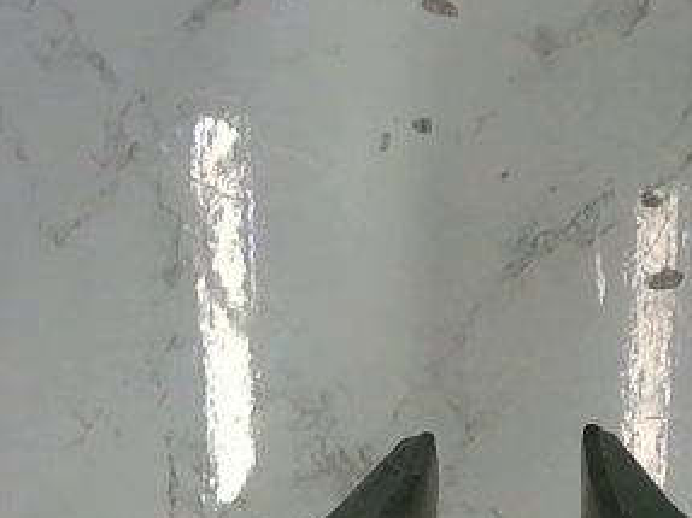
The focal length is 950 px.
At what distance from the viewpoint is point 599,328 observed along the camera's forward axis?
0.279 m

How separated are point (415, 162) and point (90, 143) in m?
0.089

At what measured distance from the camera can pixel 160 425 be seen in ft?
0.944

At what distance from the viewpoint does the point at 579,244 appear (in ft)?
0.905

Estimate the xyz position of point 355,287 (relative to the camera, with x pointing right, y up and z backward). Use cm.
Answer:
(0.3, -0.9, -28.0)

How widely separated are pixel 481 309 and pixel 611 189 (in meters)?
0.053

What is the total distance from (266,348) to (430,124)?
80 millimetres

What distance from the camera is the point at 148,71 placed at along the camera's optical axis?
274 mm

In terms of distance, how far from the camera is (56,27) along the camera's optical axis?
274 mm

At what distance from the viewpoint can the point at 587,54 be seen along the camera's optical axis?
0.882 feet

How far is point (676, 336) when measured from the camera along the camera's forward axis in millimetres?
279

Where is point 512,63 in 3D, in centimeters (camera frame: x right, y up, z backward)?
(4.7, 5.5, -27.0)

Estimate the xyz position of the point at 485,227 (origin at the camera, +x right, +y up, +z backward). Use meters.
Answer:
(0.041, 0.009, -0.276)

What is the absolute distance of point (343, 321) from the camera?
0.282 m

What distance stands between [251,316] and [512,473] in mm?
92

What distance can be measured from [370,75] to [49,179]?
0.092 m

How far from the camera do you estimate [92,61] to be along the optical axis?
0.901ft

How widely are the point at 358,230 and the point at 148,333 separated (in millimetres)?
67
